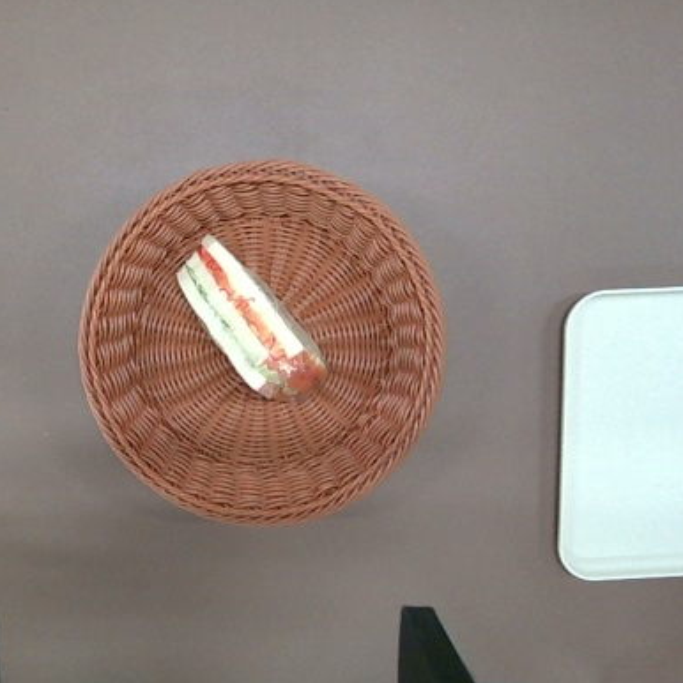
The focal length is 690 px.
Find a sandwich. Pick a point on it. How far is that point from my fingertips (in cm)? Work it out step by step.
Where the fingertips would meet: pixel (203, 616), depth ~ 16.3 cm
Sandwich: pixel (250, 317), depth ~ 49.8 cm
Forward = object depth - fingertip depth = 49.8 - 16.3 = 33.5 cm
Right of the fingertips ~ 0.9 cm
Down from the fingertips ~ -11.0 cm
Total distance = sqrt(forward**2 + right**2 + down**2) = sqrt(33.5**2 + 0.9**2 + (-11.0)**2) = 35.3 cm
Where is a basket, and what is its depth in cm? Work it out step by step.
Location: (126, 406)
Opposite edges: (133, 472), (390, 215)
Size in the image = sqrt((390 - 133)**2 + (472 - 215)**2) = 363 px
Actual size ~ 29.3 cm
Distance = focal length * actual size / size in the image = 690 * 29.3 / 363 = 55.7 cm
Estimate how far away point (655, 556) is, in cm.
63.2
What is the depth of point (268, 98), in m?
0.572
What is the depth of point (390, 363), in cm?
58.7
